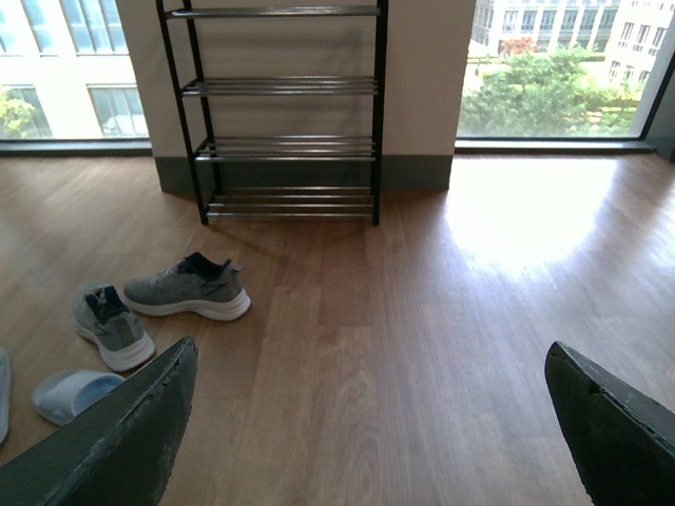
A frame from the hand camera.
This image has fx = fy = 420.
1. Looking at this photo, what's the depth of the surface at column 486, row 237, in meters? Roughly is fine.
1.13 meters.
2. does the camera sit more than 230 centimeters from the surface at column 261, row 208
Nope.
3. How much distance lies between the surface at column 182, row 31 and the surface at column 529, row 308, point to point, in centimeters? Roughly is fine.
107 centimeters.
